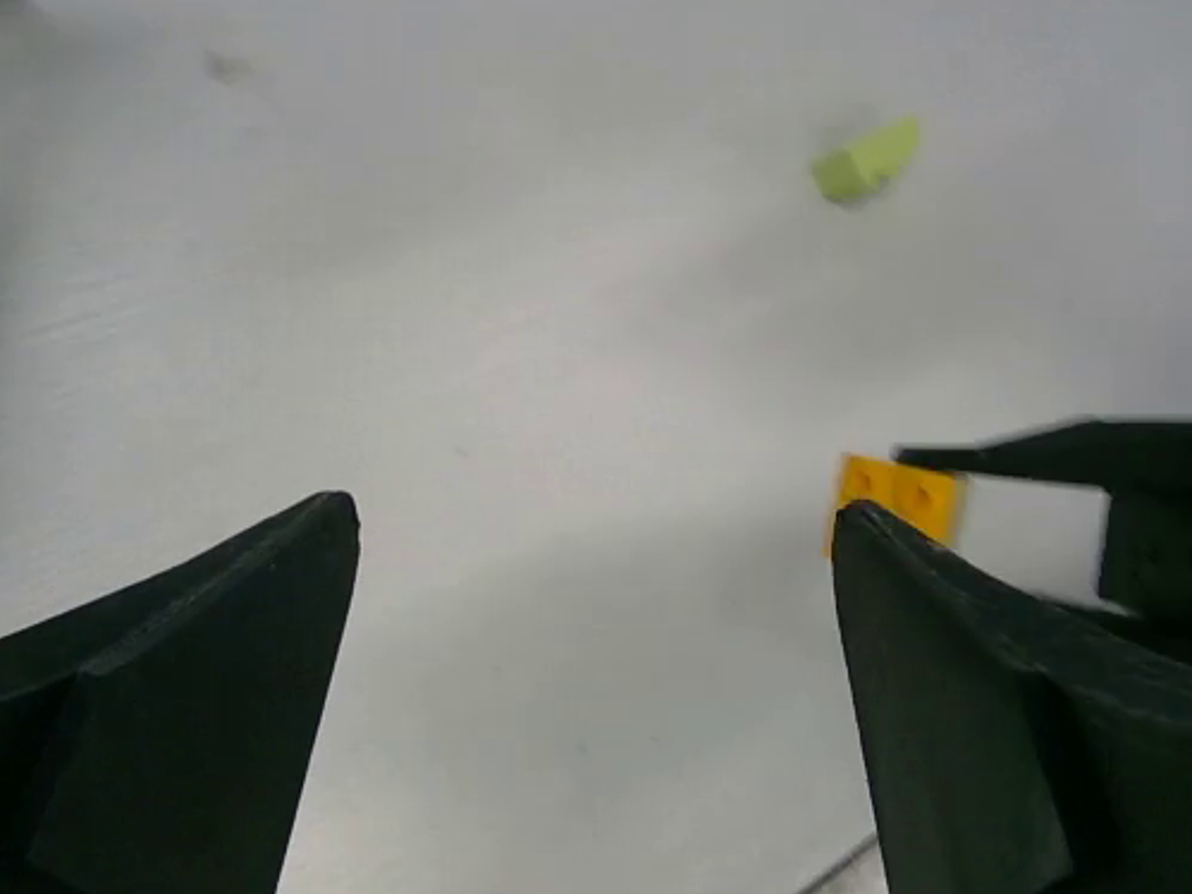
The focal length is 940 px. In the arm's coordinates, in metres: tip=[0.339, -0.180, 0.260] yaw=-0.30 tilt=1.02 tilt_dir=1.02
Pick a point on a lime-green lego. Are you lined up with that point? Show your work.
Lime-green lego: pixel (877, 156)
Spot straight below the gripper: (381, 502)
Offset right in the image ≈ 0.224 m
Offset up in the image ≈ 0.165 m
Image right, in the arm's axes = (cos(yaw), sin(yaw)) = (cos(-0.30), sin(-0.30)) = (0.955, -0.296)
Image up, in the arm's axes = (-sin(yaw), cos(yaw)) = (0.296, 0.955)
Move = offset right × image right + offset up × image up = 0.224 × (0.955, -0.296) + 0.165 × (0.296, 0.955) = (0.263, 0.091) m
New position = tip + move = (0.339, -0.180) + (0.263, 0.091) = (0.602, -0.089) m
Distance to move = √(0.263² + 0.091²) = 0.278 m
Lined up (within 0.02 m)? 0.278 ≥ 0.02, so no
